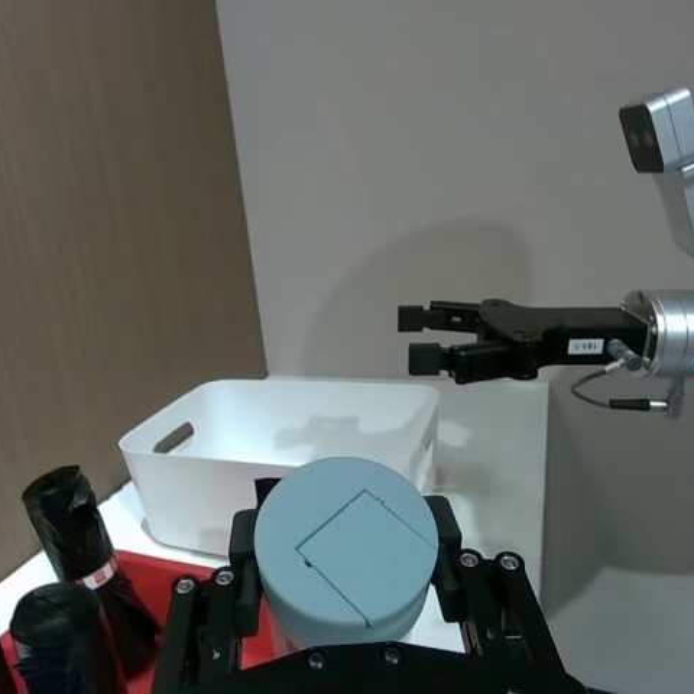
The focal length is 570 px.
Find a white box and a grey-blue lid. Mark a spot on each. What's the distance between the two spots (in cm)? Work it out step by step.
White box: pixel (256, 427), depth ≈ 71.3 cm
Grey-blue lid: pixel (347, 535), depth ≈ 15.7 cm
Gap in the image plane ≈ 10.3 cm
Depth gap = 71.3 − 15.7 = 55.6 cm
Total distance = √(gap in the image plane² + depth gap²) = √(10.3² + 55.6²) = 56.5 cm
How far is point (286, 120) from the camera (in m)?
0.917
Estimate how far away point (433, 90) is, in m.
0.831
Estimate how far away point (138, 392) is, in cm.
74.1
